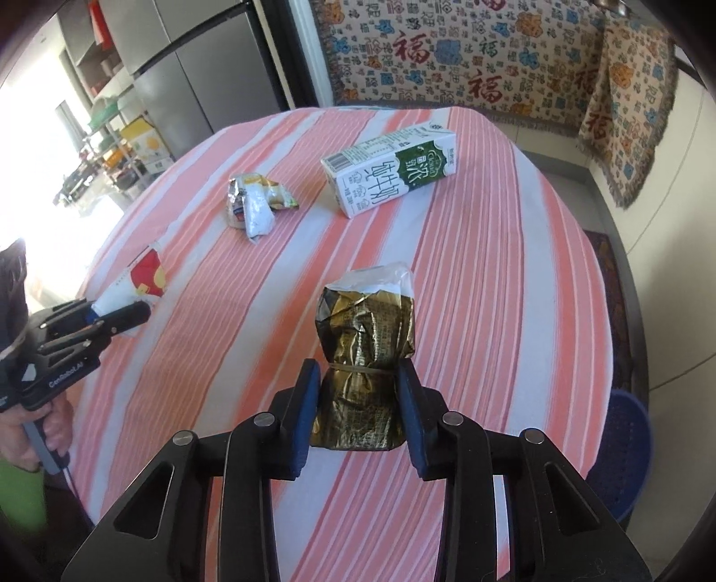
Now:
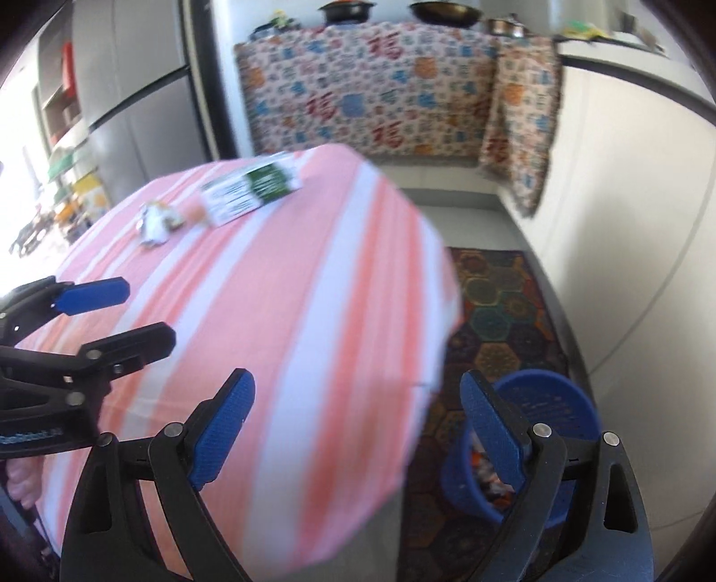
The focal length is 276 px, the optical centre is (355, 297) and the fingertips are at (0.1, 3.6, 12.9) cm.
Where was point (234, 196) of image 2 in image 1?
[378, 180]
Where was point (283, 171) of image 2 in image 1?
[440, 152]
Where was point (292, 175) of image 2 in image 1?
[451, 158]
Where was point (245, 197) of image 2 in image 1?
[390, 182]
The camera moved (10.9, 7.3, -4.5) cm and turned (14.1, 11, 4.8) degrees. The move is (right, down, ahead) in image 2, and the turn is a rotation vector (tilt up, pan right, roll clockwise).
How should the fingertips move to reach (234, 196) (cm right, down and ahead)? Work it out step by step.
In image 1: (378, 180)
Lens distortion: too large to triangulate
Depth ~ 27.4 cm
Right of the camera ~ -13.5 cm
Down from the camera ~ -11.4 cm
From the fingertips = (right, down, depth) - fingertips = (-13.5, -11.4, 27.4) - (0.1, 3.6, 12.9) = (-13.6, -15.0, 14.5) cm
Would the fingertips close on that exact spot? no
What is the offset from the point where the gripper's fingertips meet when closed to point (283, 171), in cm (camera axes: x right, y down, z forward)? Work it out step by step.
In image 1: (440, 152)
Lens distortion: too large to triangulate
Depth ~ 29.1 cm
Right of the camera ~ -8.5 cm
Down from the camera ~ -14.8 cm
From the fingertips = (right, down, depth) - fingertips = (-8.5, -14.8, 29.1) - (0.1, 3.6, 12.9) = (-8.6, -18.4, 16.2) cm
Would the fingertips close on that exact spot? no
